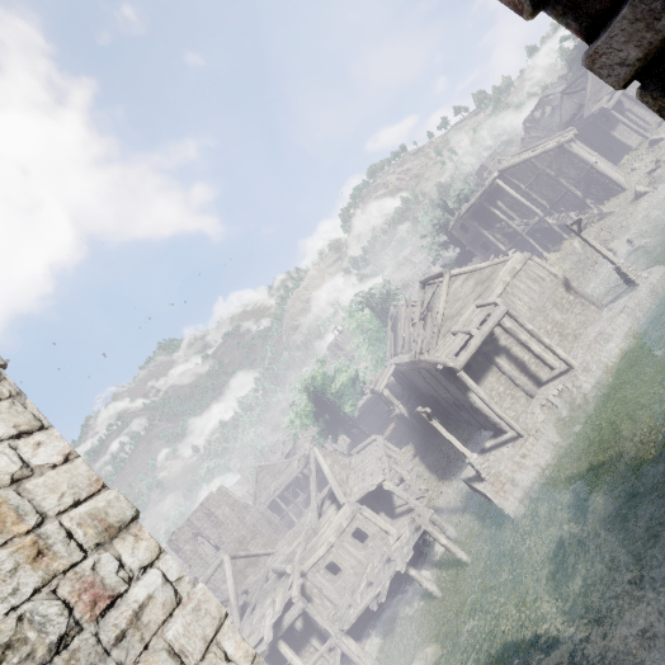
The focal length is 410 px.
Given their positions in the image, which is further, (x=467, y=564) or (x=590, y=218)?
(x=590, y=218)

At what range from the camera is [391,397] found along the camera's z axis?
32488mm

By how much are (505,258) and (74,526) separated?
2580cm

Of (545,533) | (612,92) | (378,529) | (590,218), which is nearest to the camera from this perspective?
(545,533)

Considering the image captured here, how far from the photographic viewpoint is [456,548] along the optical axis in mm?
20754

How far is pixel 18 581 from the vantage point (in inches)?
95.8

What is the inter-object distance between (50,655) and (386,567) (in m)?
22.3

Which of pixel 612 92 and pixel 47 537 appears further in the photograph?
pixel 612 92

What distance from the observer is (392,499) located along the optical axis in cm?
2777

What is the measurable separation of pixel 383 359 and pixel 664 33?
41300mm

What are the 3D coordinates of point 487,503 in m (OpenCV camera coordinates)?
(8.40, 9.06, 22.11)

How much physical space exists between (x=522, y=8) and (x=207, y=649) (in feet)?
16.1

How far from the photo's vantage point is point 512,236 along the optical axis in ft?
129

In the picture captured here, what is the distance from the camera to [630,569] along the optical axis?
40.4 feet

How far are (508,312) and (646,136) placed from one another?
94.2 feet

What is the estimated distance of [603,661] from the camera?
1136 centimetres

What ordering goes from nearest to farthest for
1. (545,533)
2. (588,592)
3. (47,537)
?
(47,537) → (588,592) → (545,533)

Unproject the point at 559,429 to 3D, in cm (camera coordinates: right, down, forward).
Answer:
(1165, 490, 2068)

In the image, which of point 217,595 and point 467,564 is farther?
point 217,595

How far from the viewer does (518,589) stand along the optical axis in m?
16.3

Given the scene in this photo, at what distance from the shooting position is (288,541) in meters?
30.5

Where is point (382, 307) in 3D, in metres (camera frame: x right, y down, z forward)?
(5.60, -2.82, 43.96)

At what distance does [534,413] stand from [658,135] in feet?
100
